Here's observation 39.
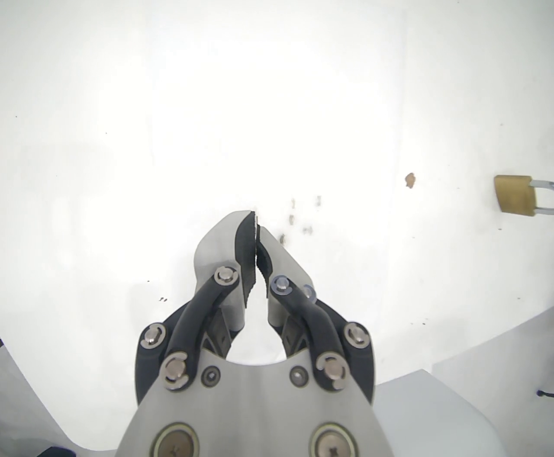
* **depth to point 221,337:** 85 mm
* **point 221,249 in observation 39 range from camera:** 102 mm
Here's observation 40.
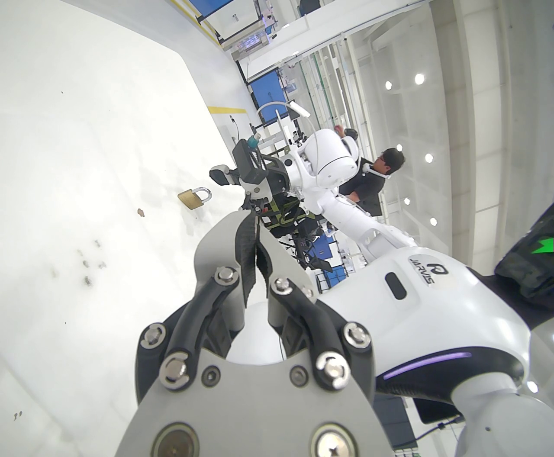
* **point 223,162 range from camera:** 717 mm
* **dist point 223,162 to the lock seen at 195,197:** 335 mm
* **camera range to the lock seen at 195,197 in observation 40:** 427 mm
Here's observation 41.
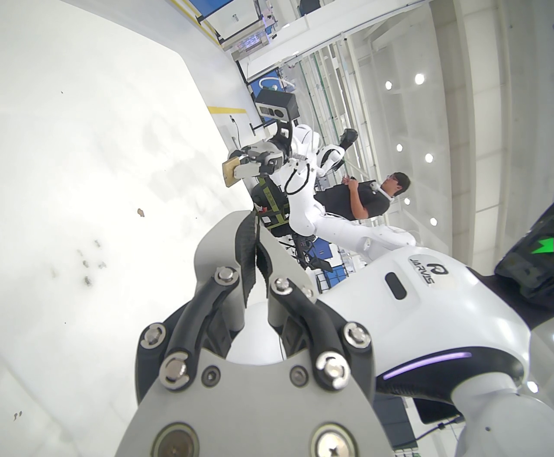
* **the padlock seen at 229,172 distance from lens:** 338 mm
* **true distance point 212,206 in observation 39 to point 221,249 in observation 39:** 75 mm
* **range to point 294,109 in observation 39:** 163 mm
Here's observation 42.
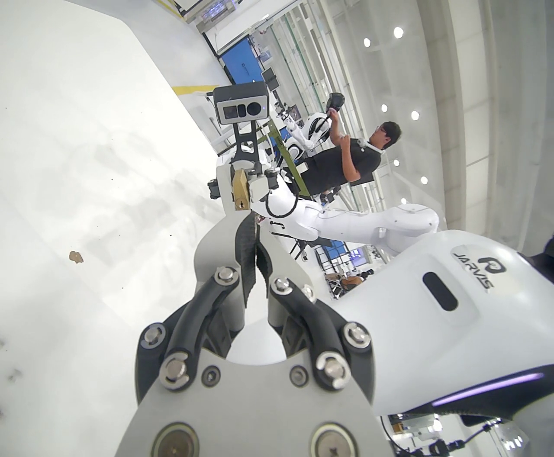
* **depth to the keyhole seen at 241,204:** 193 mm
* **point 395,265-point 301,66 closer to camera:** point 395,265
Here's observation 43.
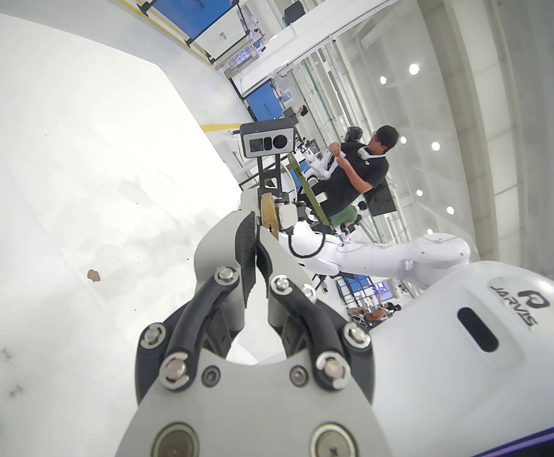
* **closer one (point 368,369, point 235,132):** point 368,369
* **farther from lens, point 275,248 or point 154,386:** point 275,248
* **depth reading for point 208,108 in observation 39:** 153 mm
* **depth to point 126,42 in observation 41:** 407 mm
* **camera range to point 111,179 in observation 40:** 285 mm
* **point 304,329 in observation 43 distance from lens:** 74 mm
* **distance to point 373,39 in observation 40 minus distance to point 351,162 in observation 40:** 4020 mm
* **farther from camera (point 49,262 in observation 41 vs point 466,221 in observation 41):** point 466,221 in observation 41
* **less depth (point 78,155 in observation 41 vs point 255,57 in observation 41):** point 78,155 in observation 41
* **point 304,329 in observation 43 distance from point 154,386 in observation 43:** 50 mm
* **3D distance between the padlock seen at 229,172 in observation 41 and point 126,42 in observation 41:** 394 mm
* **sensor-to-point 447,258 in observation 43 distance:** 424 mm
